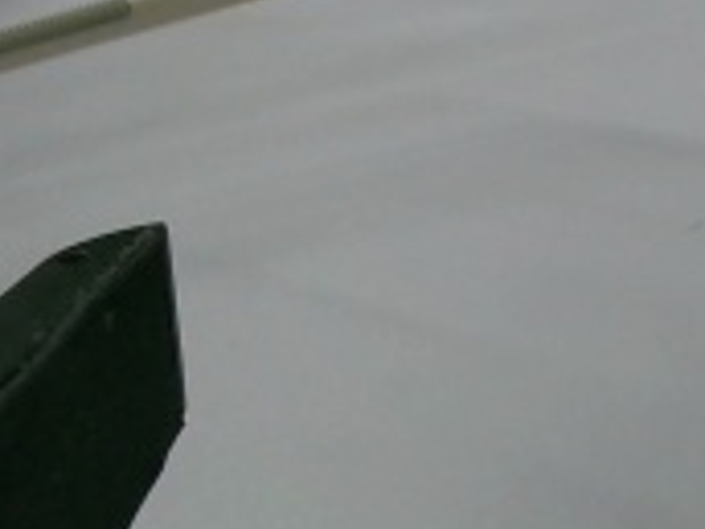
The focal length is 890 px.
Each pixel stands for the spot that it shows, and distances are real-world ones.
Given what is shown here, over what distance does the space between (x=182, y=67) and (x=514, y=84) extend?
0.476 ft

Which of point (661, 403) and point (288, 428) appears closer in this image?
point (661, 403)

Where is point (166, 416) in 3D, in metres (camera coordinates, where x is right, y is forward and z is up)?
(-0.020, 0.101, -0.016)

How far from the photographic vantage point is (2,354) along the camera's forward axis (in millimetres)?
76

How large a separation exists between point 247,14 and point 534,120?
164mm

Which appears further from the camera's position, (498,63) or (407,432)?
(498,63)

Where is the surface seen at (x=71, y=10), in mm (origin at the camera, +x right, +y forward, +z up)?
(-132, 439, 122)

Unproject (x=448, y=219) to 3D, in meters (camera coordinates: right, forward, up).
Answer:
(0.030, 0.274, 0.014)

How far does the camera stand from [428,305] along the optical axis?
0.25 meters

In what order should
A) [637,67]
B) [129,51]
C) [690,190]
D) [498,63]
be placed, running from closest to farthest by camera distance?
[690,190]
[637,67]
[498,63]
[129,51]

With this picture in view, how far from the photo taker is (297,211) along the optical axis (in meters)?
0.29

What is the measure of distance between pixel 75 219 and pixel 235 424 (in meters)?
0.12

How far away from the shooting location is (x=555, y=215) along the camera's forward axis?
0.26 metres

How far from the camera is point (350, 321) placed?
9.96 inches

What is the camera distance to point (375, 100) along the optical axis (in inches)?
12.96

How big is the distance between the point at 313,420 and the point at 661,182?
0.412 feet

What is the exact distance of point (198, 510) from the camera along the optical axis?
22.3 centimetres

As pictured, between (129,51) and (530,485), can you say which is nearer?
(530,485)

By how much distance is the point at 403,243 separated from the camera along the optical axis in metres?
0.27

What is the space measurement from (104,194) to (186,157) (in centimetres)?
3.1

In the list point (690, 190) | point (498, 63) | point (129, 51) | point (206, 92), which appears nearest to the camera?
point (690, 190)

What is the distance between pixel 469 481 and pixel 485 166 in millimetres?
116

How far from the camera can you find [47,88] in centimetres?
39.2
